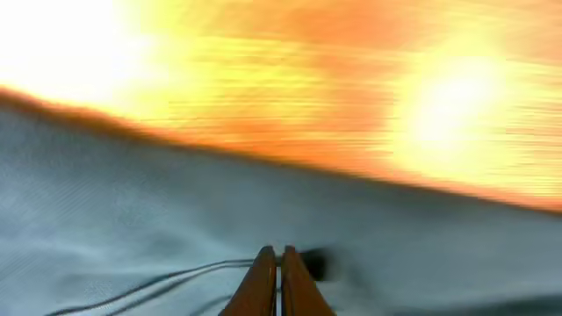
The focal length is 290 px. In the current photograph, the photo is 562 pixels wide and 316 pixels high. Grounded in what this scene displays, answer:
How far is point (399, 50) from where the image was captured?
0.128 metres

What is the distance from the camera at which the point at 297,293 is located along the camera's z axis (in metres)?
0.063

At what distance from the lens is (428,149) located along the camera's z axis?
150 millimetres

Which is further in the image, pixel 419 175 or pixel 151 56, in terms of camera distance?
pixel 419 175

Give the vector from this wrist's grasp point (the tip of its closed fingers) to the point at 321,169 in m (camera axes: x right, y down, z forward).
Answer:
(0.021, -0.028, 0.047)

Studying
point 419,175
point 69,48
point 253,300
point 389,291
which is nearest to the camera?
point 253,300

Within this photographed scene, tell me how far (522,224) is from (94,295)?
10.27 inches

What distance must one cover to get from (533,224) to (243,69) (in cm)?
20.9

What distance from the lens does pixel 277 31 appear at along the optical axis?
0.116m

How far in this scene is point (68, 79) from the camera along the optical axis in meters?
0.108

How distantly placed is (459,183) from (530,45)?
0.077 metres

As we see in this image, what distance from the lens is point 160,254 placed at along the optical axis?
148 mm

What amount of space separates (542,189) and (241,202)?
18.5cm

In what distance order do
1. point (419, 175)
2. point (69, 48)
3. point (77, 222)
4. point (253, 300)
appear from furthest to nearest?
point (419, 175) → point (77, 222) → point (69, 48) → point (253, 300)

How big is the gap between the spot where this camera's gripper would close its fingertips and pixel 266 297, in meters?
0.033

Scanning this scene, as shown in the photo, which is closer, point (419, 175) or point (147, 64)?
point (147, 64)

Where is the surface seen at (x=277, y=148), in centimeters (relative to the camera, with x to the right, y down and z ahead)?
(-0.2, -0.5, 13.4)

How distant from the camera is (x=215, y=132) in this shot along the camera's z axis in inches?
4.97

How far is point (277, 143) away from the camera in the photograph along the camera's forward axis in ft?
0.437

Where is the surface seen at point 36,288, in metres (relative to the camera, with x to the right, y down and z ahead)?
(-0.125, 0.066, 0.144)

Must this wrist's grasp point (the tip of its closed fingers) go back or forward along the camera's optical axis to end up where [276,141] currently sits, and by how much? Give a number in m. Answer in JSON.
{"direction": "forward", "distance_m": 0.038}

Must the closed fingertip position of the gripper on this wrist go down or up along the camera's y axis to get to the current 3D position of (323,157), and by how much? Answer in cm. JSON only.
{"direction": "up", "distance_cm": 3.4}

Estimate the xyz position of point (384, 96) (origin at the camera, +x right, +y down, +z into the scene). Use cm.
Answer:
(4.8, -2.9, 13.5)

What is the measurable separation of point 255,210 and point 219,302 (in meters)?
0.063

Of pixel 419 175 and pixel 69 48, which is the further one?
pixel 419 175

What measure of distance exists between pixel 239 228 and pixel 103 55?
97 millimetres

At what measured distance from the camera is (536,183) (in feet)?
0.566
